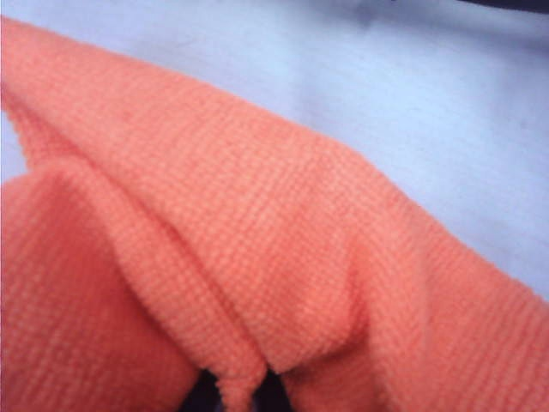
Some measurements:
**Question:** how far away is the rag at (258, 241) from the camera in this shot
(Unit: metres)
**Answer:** 0.074 m

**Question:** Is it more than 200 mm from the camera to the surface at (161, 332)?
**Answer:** no

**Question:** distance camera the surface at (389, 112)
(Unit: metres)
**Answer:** 0.125 m

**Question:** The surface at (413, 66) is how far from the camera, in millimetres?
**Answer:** 129 mm

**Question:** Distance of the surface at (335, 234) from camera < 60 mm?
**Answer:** no

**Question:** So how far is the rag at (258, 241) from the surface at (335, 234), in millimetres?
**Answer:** 17 mm

